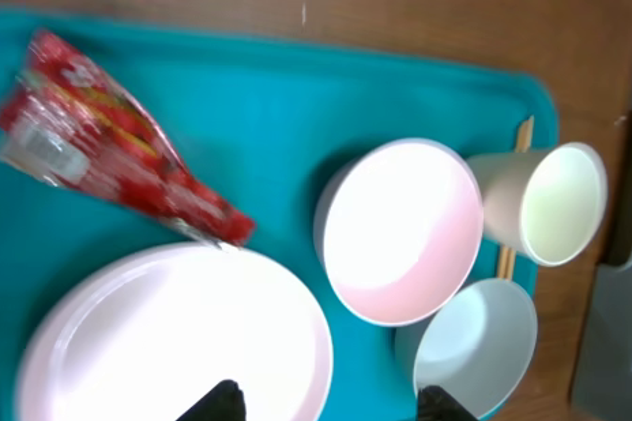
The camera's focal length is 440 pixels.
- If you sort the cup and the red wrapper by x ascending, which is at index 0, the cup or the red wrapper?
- The red wrapper.
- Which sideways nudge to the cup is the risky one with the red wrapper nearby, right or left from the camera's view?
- Left.
